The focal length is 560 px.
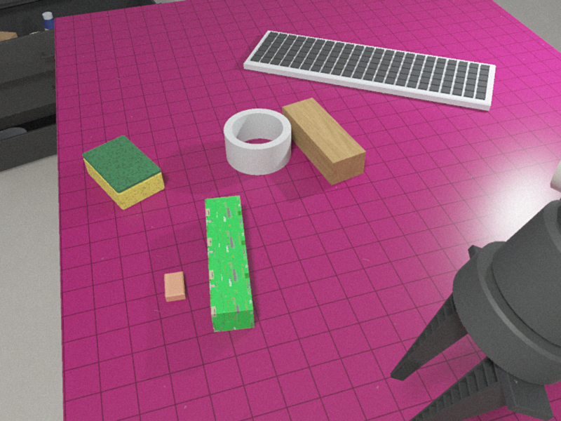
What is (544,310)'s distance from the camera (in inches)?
10.24

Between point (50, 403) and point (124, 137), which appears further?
point (50, 403)

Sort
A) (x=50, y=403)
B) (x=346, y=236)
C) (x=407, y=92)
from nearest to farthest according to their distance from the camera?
(x=346, y=236), (x=407, y=92), (x=50, y=403)

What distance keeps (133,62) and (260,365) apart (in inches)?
26.78

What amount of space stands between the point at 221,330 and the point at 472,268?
38.5 cm

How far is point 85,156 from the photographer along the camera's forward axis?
2.590 feet

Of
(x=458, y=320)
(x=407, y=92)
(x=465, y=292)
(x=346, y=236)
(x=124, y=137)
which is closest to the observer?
(x=465, y=292)

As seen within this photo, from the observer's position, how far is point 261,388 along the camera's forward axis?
1.896 ft

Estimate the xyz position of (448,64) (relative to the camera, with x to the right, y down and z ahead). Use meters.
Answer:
(0.301, -0.262, 0.997)

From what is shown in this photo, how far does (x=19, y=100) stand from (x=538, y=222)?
1.960 metres

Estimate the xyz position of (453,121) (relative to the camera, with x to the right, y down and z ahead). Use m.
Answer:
(0.280, -0.144, 0.901)

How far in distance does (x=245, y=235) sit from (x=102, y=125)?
34.3 centimetres

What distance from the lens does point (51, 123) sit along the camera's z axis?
2.379 m

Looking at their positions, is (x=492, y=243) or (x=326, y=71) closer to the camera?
(x=492, y=243)

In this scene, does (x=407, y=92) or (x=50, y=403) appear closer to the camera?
(x=407, y=92)

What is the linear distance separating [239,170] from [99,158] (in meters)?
0.198

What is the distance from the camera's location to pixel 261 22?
1.149 m

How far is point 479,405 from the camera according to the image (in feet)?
1.017

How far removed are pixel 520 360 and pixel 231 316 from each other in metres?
0.380

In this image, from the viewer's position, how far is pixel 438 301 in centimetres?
65.3

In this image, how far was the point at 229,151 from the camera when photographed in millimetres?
810

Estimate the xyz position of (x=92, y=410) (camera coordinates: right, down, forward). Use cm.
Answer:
(-19.1, 20.3, 56.3)

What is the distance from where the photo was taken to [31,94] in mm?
1906
